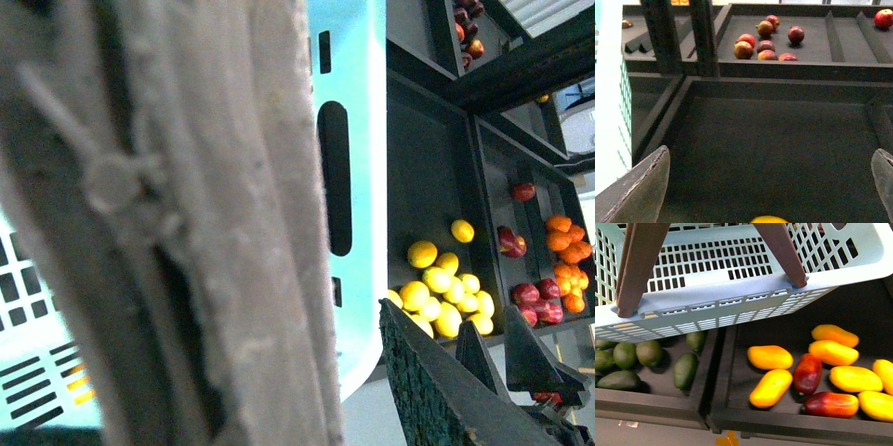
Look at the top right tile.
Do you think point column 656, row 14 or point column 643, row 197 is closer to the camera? point column 643, row 197
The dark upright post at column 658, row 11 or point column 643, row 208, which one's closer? point column 643, row 208
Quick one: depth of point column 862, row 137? 66.6 centimeters
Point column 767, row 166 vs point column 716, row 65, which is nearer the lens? point column 767, row 166
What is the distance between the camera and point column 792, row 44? 99.3 centimeters
